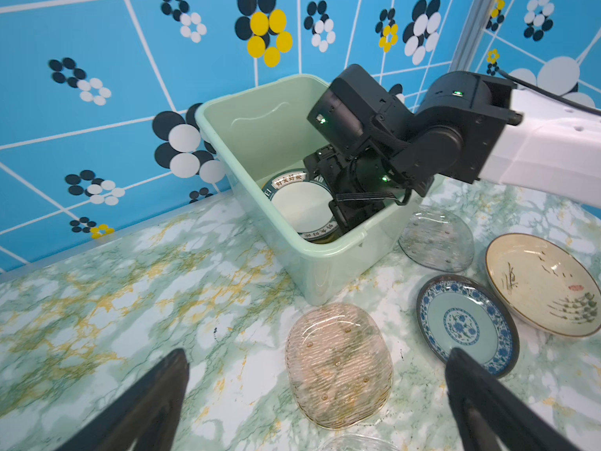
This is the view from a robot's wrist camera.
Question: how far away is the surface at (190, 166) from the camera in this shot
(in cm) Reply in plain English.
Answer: Close to 55.7 centimeters.

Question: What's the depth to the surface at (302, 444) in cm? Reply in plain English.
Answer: Around 34.4 centimeters.

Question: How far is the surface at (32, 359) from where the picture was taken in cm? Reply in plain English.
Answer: The surface at (32, 359) sits about 41.4 centimeters away.

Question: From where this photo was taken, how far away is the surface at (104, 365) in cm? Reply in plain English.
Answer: Roughly 40.5 centimeters.

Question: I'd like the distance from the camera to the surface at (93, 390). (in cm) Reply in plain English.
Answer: Approximately 38.8 centimeters.

